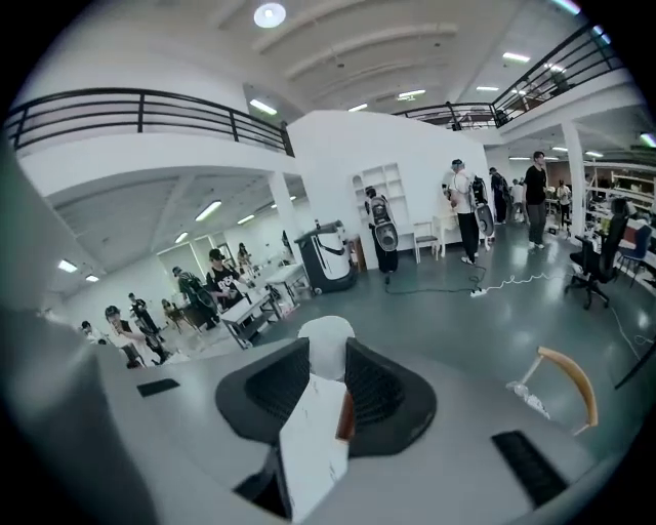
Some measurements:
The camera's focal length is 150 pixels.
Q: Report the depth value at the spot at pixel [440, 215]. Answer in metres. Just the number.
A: 2.51
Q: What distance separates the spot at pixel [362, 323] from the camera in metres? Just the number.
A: 1.74
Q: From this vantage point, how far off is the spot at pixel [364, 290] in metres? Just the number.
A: 2.38
